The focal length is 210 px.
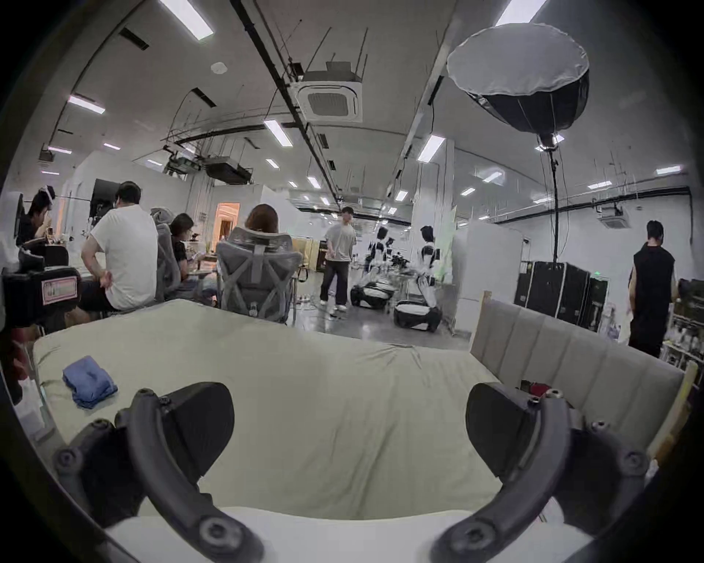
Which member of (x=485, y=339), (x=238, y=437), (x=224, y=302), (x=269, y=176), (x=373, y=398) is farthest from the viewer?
(x=269, y=176)

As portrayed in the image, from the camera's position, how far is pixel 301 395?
0.581m

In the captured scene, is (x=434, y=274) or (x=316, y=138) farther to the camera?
(x=316, y=138)

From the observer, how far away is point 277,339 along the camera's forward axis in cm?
94.6

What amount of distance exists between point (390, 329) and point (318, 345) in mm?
1999

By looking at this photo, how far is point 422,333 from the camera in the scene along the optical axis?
2804 millimetres

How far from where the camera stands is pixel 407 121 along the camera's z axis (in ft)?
15.012

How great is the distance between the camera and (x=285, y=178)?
792.3 centimetres

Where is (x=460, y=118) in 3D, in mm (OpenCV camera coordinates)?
(2795, -4204, 3817)

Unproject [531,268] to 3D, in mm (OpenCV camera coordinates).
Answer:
(3707, -268, 3254)

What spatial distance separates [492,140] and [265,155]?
26.736 feet

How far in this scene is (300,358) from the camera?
0.817 metres

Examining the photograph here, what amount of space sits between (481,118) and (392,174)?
3863mm

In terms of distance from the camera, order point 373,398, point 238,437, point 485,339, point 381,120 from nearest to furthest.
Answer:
point 238,437 → point 373,398 → point 485,339 → point 381,120

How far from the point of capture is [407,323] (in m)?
2.873

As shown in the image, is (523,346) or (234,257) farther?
(234,257)

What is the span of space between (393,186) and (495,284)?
5947 mm

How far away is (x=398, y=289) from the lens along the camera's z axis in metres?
4.173

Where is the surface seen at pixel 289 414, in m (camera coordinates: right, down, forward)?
(-0.171, 0.364, 0.485)

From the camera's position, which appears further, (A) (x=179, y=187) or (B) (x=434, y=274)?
(A) (x=179, y=187)

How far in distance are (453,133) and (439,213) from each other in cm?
250.8

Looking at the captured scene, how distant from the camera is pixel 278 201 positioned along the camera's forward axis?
23.893 feet

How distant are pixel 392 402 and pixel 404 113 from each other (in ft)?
20.312
